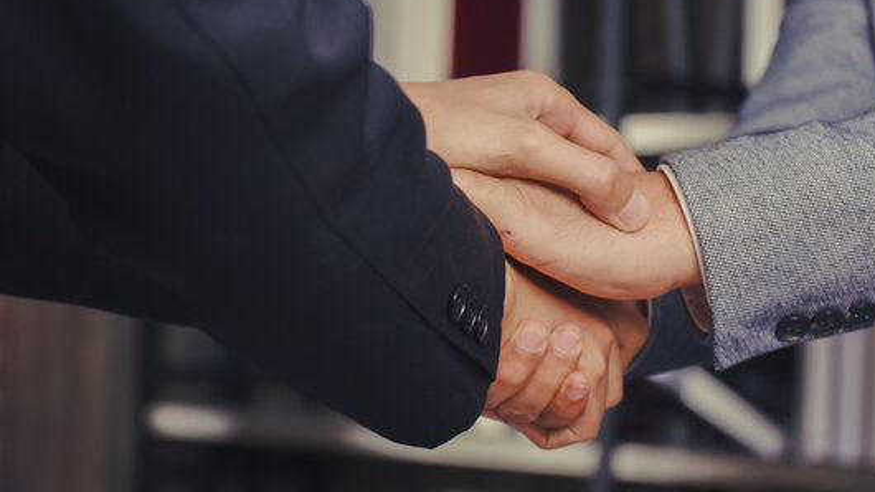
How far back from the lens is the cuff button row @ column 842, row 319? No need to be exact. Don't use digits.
seven hundred thirty-three millimetres
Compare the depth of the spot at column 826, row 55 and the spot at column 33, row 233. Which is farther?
the spot at column 826, row 55
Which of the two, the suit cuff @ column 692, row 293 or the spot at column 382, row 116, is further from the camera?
the suit cuff @ column 692, row 293
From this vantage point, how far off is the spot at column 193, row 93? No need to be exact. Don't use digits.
five hundred ninety-five millimetres
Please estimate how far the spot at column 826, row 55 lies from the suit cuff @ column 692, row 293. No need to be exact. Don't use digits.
one hundred seventy-five millimetres
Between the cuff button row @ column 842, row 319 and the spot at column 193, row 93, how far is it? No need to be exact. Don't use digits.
three hundred thirty millimetres
